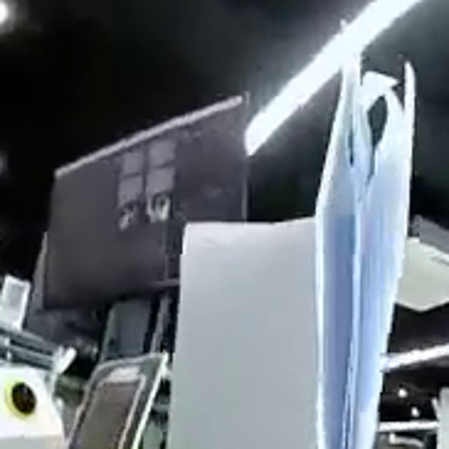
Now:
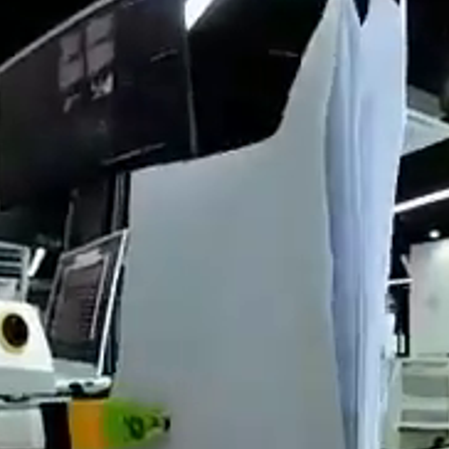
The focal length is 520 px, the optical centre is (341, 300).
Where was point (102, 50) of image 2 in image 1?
[162, 175]
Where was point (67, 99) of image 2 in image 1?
[123, 216]
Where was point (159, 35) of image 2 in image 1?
[217, 172]
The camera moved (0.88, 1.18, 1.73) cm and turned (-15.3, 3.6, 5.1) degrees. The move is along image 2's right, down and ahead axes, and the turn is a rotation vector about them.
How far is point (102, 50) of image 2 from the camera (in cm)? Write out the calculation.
Same point in image 1: (162, 175)
Lens distortion: too large to triangulate
Depth ≈ 78.5 cm
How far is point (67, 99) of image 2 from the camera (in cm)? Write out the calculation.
Same point in image 1: (123, 216)
Lens distortion: too large to triangulate
Depth ≈ 83.6 cm
